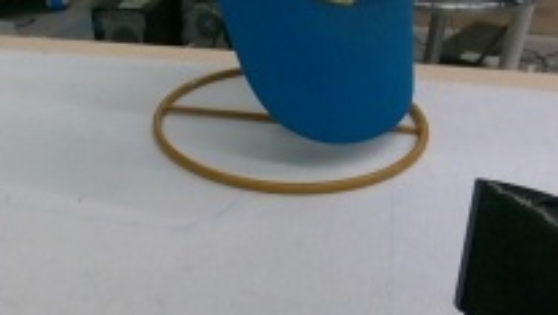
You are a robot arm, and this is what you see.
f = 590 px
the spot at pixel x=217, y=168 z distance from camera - 31.3 cm.
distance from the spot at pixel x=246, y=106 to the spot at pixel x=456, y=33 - 210.6 cm.
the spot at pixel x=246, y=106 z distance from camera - 37.9 cm.
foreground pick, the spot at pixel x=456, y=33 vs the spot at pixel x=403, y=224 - The spot at pixel x=403, y=224.
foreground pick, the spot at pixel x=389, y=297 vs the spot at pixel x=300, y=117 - The spot at pixel x=389, y=297.
